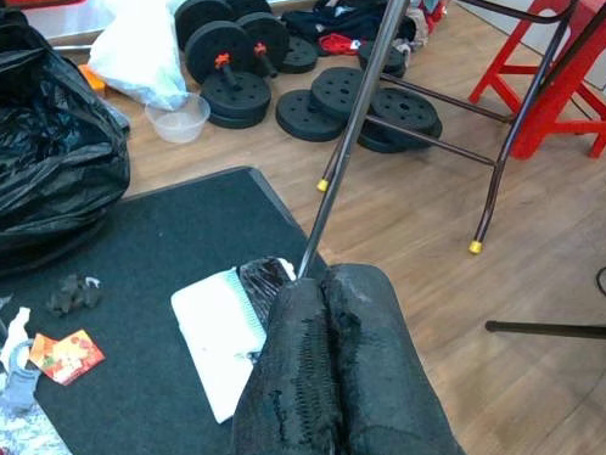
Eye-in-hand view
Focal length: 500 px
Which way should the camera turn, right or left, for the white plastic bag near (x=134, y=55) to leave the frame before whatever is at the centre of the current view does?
right
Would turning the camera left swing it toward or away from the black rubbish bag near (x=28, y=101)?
toward
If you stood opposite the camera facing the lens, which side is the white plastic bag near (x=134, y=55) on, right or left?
right
